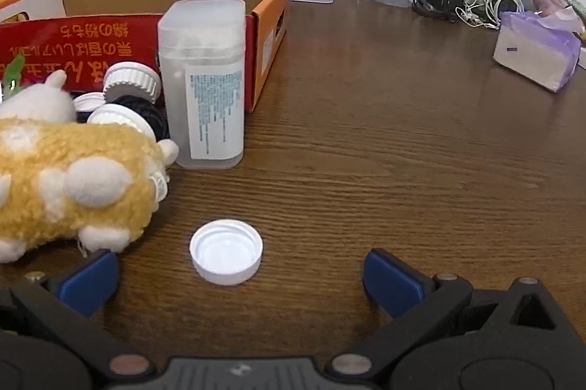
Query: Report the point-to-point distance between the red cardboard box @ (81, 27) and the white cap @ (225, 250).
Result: approx 193 millimeters
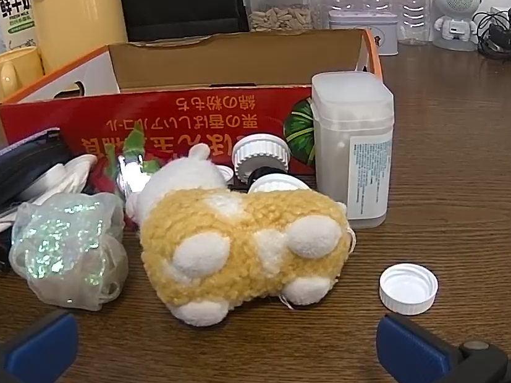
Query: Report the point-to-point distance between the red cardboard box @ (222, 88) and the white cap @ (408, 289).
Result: approx 185 millimeters
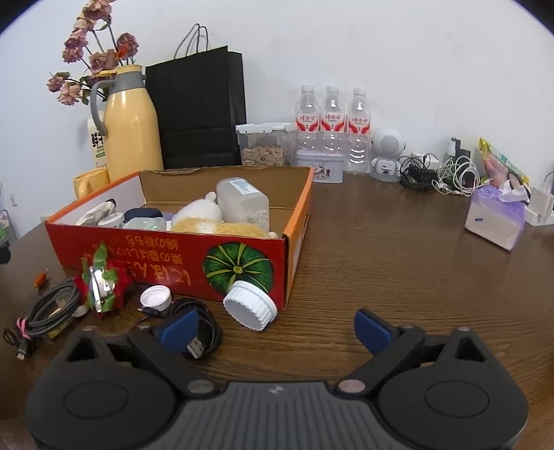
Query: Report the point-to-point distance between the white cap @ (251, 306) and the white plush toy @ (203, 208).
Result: approx 140 millimeters
